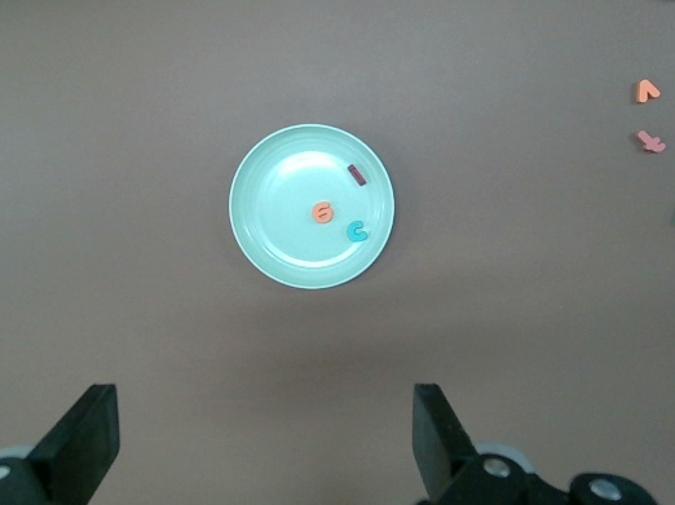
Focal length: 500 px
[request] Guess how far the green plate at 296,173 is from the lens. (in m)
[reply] roughly 0.611m
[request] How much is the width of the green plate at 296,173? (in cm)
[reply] roughly 19.5cm
